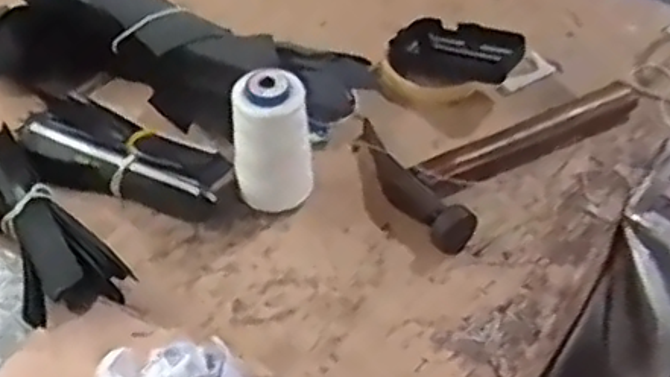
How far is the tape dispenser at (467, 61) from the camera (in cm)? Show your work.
Opposite edges: (379, 64), (553, 65)
Real size: about 14.5 cm
Apparent size = sqrt((553 - 379)^2 + (65 - 64)^2) = 174 px
Focal length: about 860 px
Depth = focal length * real size / apparent size = 860 * 14.5 / 174 = 71.7 cm
